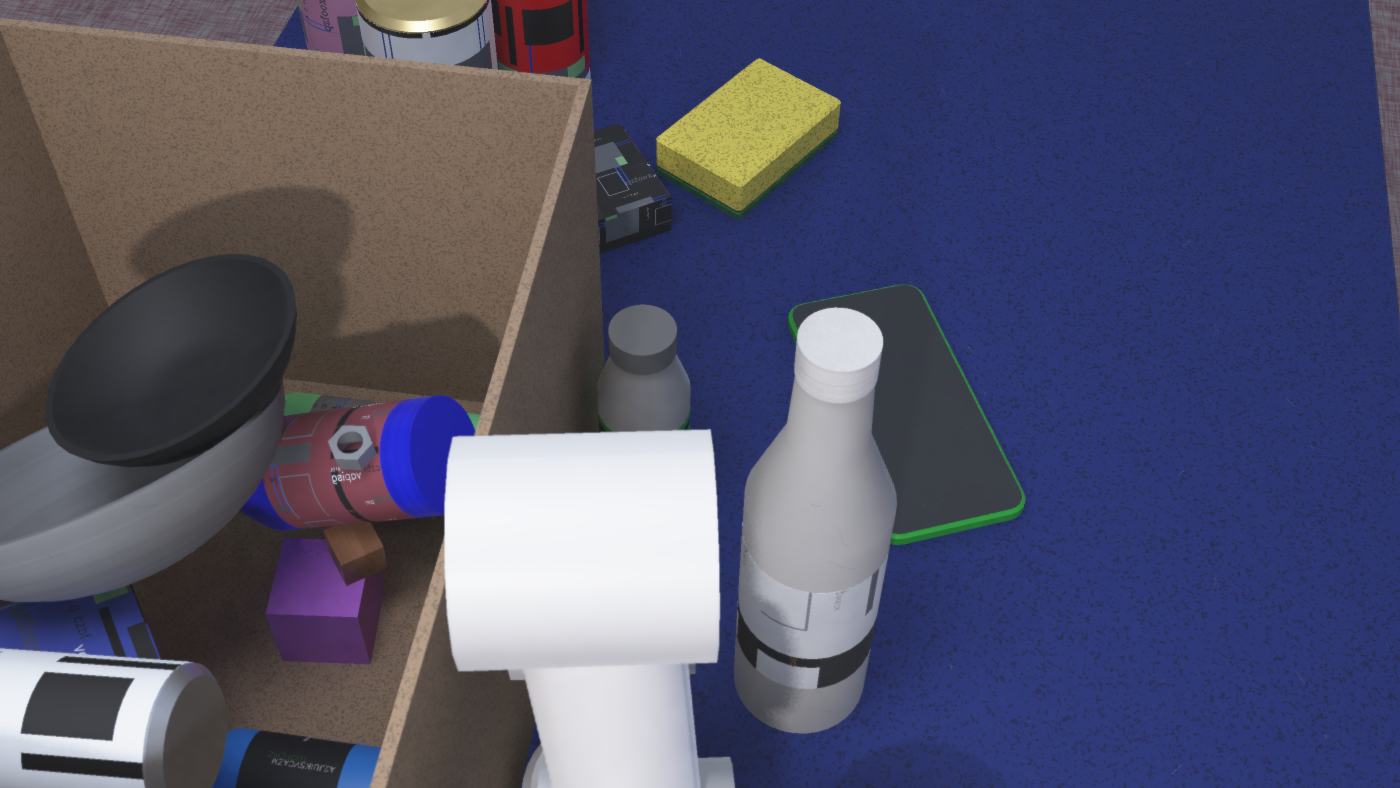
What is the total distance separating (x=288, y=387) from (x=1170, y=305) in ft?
1.578

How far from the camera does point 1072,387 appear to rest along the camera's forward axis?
852 mm

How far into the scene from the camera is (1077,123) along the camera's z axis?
38.92 inches

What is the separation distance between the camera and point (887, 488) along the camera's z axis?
0.619 metres

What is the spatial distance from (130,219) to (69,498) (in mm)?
154

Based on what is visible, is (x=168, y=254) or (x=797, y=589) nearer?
(x=797, y=589)

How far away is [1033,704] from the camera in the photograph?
0.730 m

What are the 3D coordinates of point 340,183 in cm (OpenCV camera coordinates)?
(-16.3, -9.5, 72.7)

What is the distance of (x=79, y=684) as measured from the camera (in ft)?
1.772

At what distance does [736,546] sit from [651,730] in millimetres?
357

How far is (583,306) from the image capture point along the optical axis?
716 millimetres

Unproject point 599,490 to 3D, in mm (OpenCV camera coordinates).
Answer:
(-23, 22, 372)

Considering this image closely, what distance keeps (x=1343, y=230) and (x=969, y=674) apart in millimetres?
386

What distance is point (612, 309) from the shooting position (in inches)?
34.76

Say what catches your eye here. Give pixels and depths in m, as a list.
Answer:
- bowl [175,363]: 0.654 m
- nut [348,438]: 0.661 m

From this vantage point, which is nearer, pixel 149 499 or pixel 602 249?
pixel 149 499

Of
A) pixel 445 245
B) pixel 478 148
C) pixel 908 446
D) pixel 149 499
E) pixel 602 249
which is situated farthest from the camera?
pixel 602 249

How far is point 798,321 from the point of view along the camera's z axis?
34.18 inches
